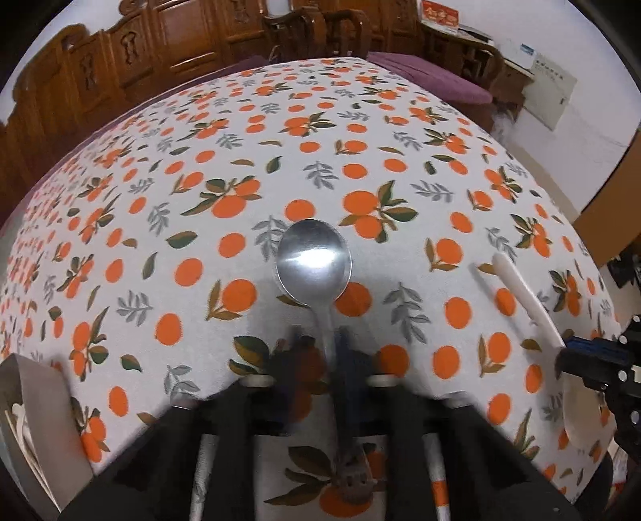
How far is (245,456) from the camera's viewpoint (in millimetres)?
48

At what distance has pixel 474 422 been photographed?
0.053m

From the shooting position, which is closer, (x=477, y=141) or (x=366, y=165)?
(x=366, y=165)

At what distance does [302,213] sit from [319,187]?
0.095ft

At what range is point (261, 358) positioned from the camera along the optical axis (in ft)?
0.409

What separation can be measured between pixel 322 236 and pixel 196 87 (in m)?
0.454

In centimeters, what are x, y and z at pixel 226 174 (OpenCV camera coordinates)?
(-8.1, -8.5, 19.2)

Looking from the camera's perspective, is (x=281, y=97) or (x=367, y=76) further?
(x=367, y=76)

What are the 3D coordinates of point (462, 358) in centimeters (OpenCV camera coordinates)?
(8.4, 5.1, 12.3)

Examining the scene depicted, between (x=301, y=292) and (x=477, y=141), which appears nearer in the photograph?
(x=301, y=292)

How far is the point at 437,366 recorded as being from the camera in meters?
0.121

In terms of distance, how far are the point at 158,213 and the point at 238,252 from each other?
3.76 inches

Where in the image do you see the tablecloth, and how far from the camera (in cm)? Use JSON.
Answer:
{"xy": [400, 132], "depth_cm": 22.6}

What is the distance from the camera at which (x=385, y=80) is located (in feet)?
1.039

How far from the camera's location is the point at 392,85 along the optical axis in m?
0.305

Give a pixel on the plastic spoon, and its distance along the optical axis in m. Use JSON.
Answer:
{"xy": [525, 297], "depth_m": 0.100}

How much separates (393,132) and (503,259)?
7.34 inches

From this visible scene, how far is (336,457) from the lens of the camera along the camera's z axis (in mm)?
100

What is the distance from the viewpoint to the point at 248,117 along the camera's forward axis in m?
0.243
